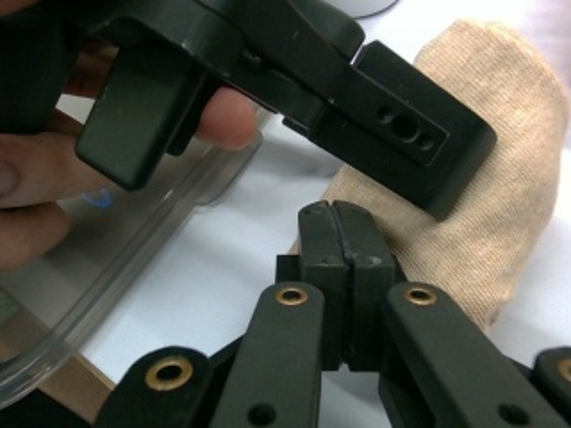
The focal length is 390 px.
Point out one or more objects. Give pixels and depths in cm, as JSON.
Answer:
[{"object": "beige sock", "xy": [475, 188], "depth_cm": 10.0}, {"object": "shiny tray", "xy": [102, 295], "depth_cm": 13.4}]

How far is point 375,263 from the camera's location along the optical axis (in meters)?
0.084

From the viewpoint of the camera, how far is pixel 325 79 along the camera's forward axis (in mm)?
75

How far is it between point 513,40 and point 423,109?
0.032 metres

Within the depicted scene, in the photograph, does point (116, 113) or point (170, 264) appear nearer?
point (116, 113)

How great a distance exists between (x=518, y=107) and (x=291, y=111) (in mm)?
63

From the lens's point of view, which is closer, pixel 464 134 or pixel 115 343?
pixel 464 134

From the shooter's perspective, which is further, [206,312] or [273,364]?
[206,312]

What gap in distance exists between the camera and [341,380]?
10.5 cm

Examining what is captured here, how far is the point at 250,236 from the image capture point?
0.142 m

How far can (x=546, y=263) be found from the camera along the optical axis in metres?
0.112

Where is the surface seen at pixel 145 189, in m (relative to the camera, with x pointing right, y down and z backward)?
(-0.058, -0.010, -0.163)

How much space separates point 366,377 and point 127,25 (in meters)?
0.099

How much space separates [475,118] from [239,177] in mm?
95

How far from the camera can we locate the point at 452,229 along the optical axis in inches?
3.97

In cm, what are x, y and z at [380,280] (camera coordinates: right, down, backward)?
(2.1, 1.5, -8.4)

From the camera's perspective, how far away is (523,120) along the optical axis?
0.097 m

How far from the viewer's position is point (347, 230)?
9.9 cm
